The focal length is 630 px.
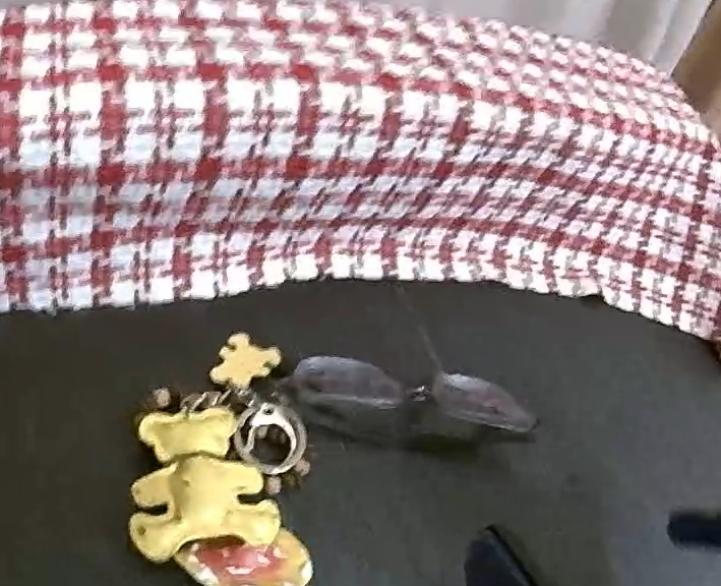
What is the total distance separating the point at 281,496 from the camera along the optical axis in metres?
0.27

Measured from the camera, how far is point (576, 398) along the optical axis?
36.9 cm

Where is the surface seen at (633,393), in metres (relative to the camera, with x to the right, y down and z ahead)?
(0.187, 0.060, 0.391)

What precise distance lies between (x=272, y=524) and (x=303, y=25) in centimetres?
23.6

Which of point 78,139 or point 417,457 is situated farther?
point 417,457

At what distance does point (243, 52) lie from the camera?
0.26 m

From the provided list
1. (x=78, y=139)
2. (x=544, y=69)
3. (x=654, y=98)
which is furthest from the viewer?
(x=654, y=98)

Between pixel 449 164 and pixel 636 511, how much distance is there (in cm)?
22.4

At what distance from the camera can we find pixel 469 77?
1.031 feet

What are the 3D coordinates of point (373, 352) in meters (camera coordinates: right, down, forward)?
(0.007, 0.032, 0.337)

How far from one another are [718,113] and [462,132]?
39.43 inches

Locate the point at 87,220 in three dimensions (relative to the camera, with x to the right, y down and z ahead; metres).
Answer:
(-0.120, -0.035, 0.260)

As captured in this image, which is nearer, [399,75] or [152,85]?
[152,85]

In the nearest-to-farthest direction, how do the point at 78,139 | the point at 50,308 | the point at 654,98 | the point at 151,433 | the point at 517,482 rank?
the point at 78,139, the point at 151,433, the point at 50,308, the point at 517,482, the point at 654,98

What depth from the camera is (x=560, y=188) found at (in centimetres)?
38.3

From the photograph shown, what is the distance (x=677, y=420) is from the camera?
39.1 centimetres

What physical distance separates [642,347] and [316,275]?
0.24m

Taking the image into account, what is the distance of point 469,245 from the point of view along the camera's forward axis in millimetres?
403

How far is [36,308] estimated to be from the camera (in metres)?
0.28

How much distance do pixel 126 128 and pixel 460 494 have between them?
22.9 cm

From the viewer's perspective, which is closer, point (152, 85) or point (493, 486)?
point (152, 85)

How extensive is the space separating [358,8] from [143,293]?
199mm

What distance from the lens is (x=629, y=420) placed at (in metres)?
0.37
